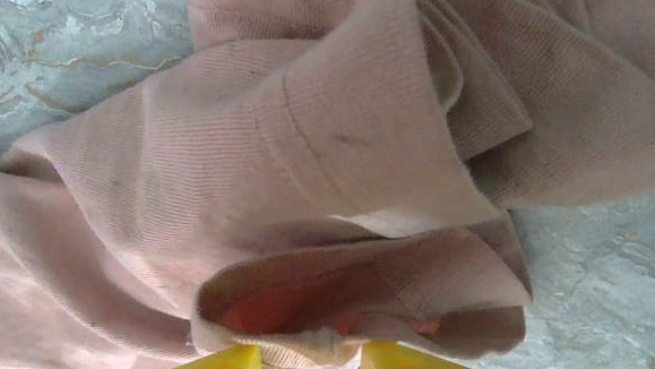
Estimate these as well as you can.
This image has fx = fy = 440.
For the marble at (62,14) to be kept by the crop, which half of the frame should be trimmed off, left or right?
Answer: Right
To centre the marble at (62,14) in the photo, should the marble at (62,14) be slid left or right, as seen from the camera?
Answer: Right
